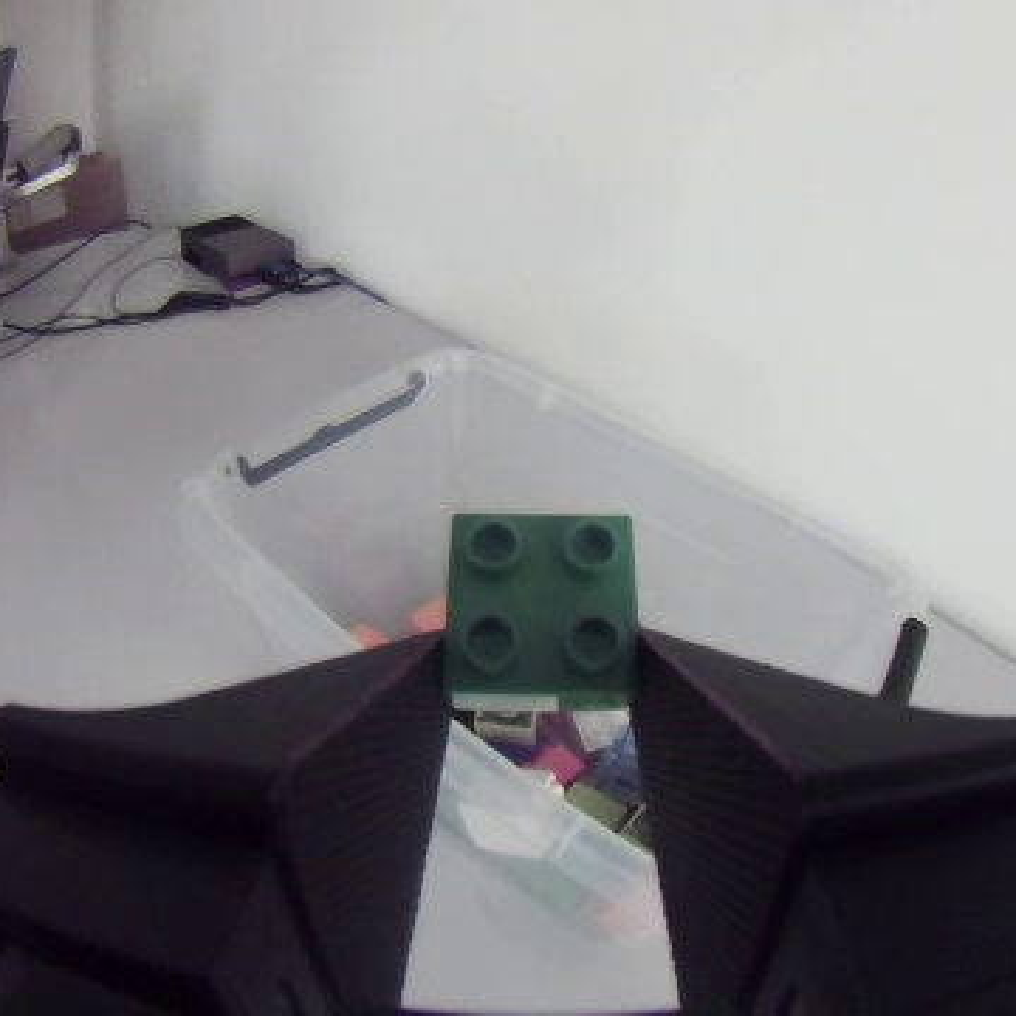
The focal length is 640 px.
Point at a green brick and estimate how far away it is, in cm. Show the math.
Position in the image: (540, 611)
Endpoints: (541, 517), (541, 709)
Span in the image = 709 - 517 = 192 px
True span ≈ 3.2 cm
Depth = focal length × true span / span in the image = 640 × 3.2 / 192 = 10.7 cm
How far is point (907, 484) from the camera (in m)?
0.475
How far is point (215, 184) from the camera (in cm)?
109.7
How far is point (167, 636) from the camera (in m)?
0.374
